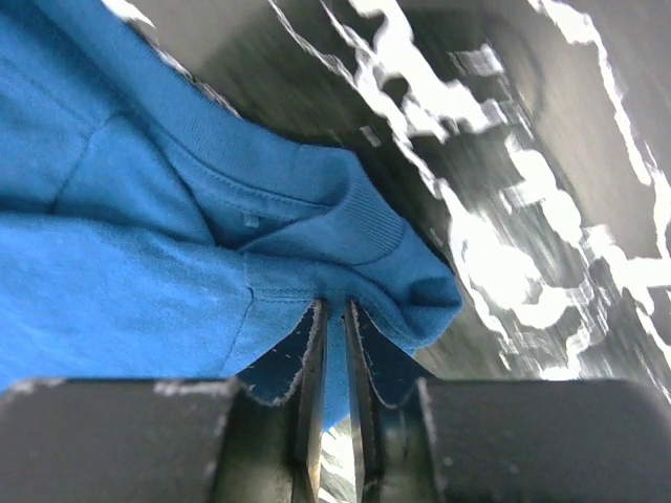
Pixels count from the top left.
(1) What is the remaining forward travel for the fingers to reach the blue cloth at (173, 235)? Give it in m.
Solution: I'd say 0.019 m.
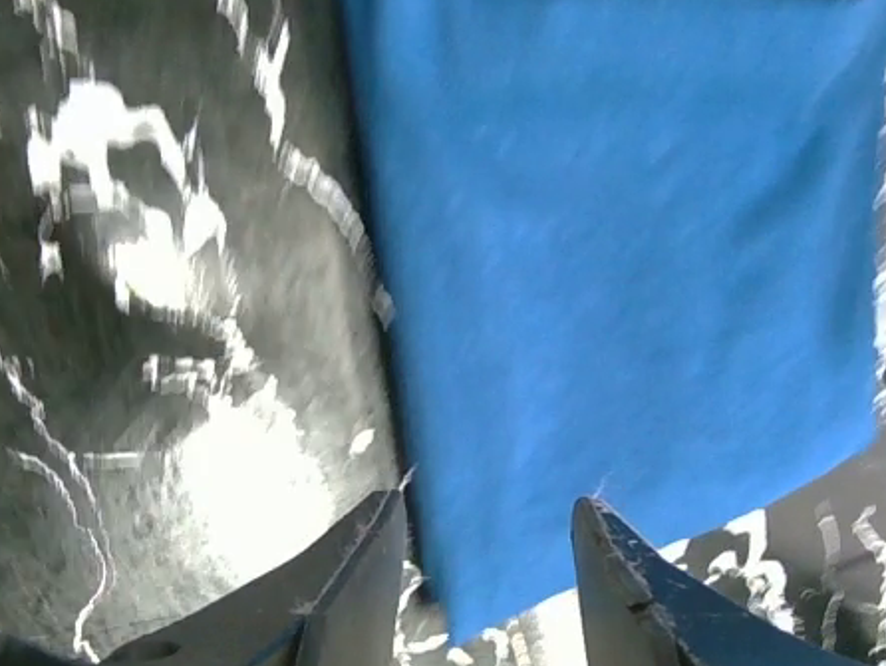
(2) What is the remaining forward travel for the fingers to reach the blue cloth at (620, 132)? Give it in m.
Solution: I'd say 0.139 m.
